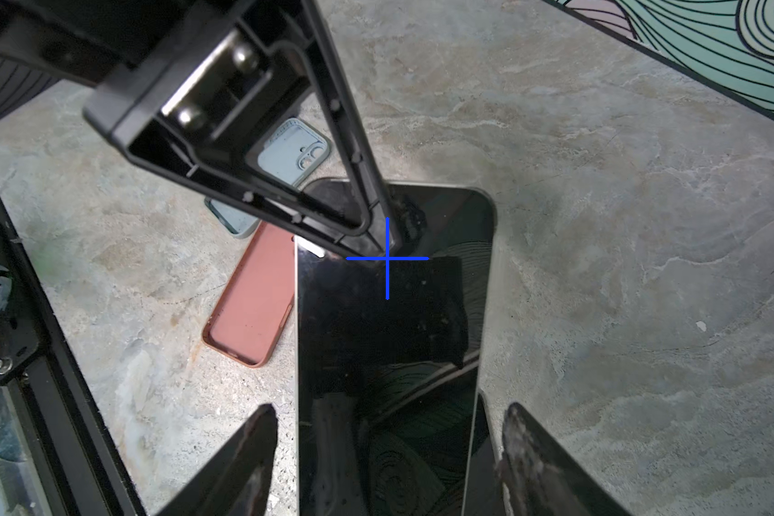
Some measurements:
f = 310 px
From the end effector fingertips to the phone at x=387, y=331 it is 3 cm.
